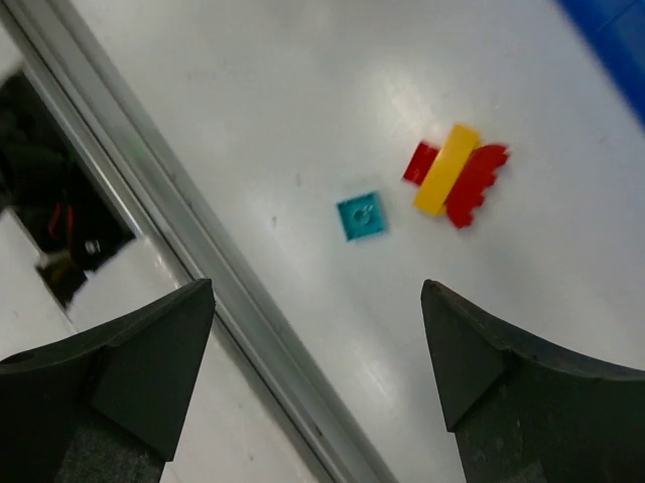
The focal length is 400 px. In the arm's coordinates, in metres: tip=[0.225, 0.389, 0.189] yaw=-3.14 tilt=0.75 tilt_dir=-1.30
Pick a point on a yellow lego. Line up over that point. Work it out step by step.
Yellow lego: at (462, 141)
Where the gripper would land: (376, 233)
Offset right in the image ≈ 0.058 m
Offset up in the image ≈ 0.066 m
Image right, in the arm's axes = (cos(yaw), sin(yaw)) = (cos(-3.14), sin(-3.14)) = (-1.000, -0.002)
Image up, in the arm's axes = (-sin(yaw), cos(yaw)) = (0.002, -1.000)
Move = offset right × image right + offset up × image up = 0.058 × (-1.000, -0.002) + 0.066 × (0.002, -1.000) = (-0.058, -0.066) m
Target = tip + move = (0.225, 0.389) + (-0.058, -0.066) = (0.167, 0.323) m
Length of the move = √((-0.058)² + (-0.066)²) = 0.088 m
Lined up to begin with (within 0.02 m)? 0.088 ≥ 0.02, so no
